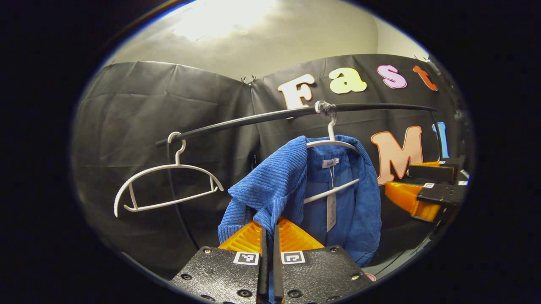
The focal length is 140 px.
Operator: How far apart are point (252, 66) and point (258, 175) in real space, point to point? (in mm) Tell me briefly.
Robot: Taking depth into account, point (252, 66) and point (258, 175) are 1271 millimeters apart.
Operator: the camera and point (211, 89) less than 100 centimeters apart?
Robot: yes
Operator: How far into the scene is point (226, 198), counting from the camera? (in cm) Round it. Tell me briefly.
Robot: The distance from the camera to point (226, 198) is 68 centimeters.
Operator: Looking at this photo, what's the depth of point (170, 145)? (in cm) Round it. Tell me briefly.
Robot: The camera sees point (170, 145) at a depth of 28 centimeters.
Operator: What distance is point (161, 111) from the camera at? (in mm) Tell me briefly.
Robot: In camera coordinates, point (161, 111) has a depth of 454 millimeters.
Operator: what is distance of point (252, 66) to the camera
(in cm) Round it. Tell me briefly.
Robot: Seen from the camera, point (252, 66) lies at a depth of 99 centimeters.
